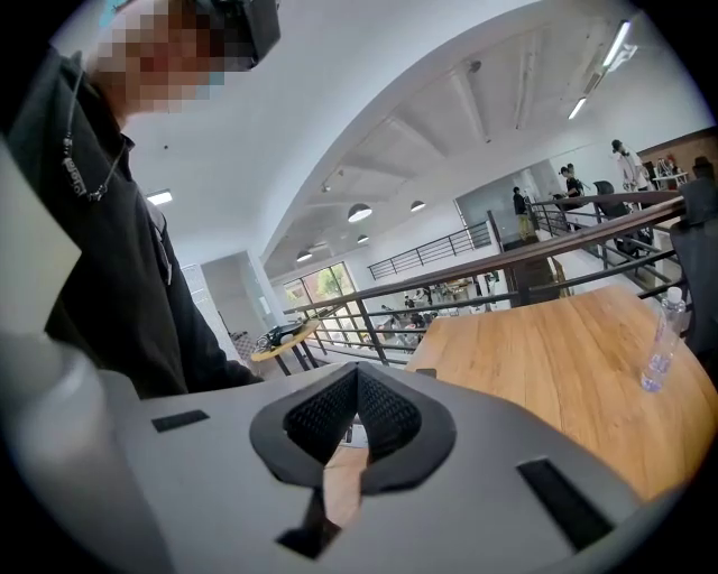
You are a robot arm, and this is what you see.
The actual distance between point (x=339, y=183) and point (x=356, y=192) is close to 3.1 ft.
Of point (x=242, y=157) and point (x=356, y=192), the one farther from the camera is point (x=356, y=192).
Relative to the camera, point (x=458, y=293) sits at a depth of 23.4 ft.
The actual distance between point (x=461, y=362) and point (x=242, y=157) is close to 11.7 ft.
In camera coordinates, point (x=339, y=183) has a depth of 14.1 ft.
